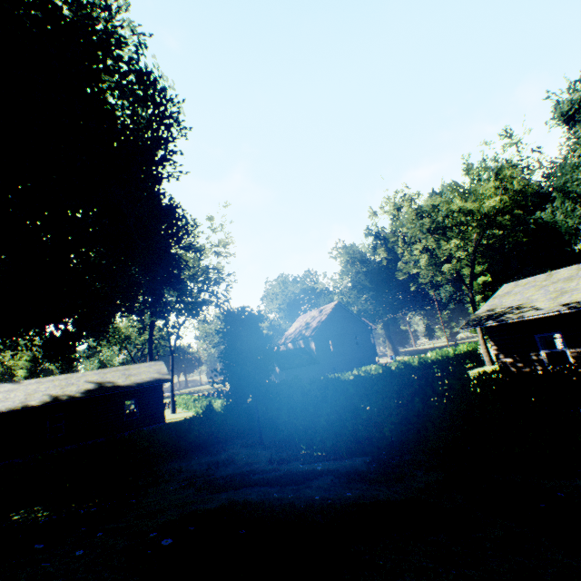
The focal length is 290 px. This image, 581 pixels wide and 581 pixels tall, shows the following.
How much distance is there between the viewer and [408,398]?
8.74 m

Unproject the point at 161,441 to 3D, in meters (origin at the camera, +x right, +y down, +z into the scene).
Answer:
(-7.67, 8.96, 17.22)

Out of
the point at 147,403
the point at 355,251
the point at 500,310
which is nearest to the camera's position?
the point at 500,310

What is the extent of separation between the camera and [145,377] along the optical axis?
26219mm

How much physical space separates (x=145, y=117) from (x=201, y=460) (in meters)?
18.9

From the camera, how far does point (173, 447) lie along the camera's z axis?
17.4 metres

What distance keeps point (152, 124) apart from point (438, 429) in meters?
19.4

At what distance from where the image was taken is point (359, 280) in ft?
243

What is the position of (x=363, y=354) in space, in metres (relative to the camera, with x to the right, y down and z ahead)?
(10.57, 9.26, 42.03)

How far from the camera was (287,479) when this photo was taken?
253 inches

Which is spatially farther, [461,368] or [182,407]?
[182,407]

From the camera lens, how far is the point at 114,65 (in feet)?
50.5

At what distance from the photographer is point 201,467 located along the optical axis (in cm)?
1470

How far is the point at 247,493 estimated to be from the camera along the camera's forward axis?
5.84 m

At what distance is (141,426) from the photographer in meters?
24.5

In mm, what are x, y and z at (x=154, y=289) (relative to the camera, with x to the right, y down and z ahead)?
(-10424, -105, 22312)

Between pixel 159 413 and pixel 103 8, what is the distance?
87.0 ft

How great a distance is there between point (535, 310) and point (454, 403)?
9094 millimetres

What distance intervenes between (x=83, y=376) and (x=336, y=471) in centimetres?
2818

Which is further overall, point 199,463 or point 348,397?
point 199,463

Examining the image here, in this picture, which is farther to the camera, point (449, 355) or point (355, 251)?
point (355, 251)

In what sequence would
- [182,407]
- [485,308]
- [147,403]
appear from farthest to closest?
1. [182,407]
2. [147,403]
3. [485,308]

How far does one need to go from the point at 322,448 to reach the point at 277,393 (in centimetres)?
395
